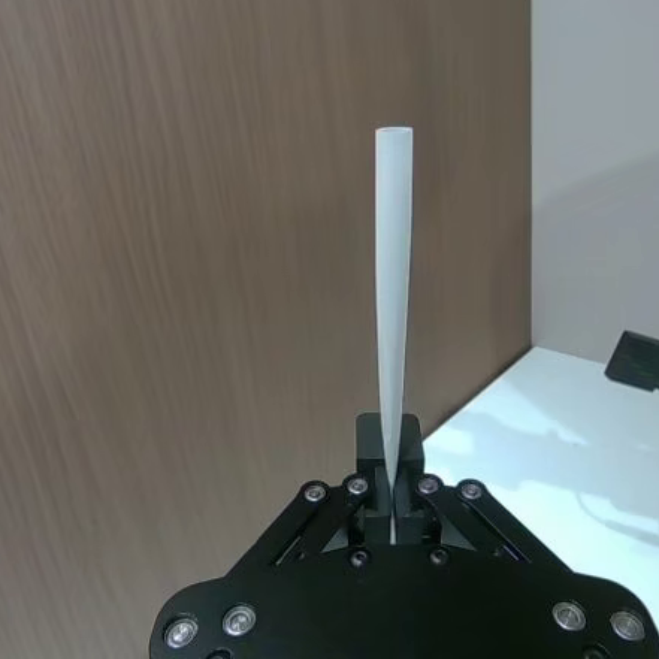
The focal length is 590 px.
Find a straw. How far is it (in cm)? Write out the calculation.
Location: (393, 286)
Endpoints: (394, 127), (394, 486)
Size in the image = 486 - 127 = 359 px
Physical size ≈ 8.8 cm
Depth = focal length * physical size / size in the image = 590 * 8.8 / 359 = 14.5 cm
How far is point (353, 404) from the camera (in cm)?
53.3
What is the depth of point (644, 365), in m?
0.214
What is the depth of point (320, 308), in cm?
47.6
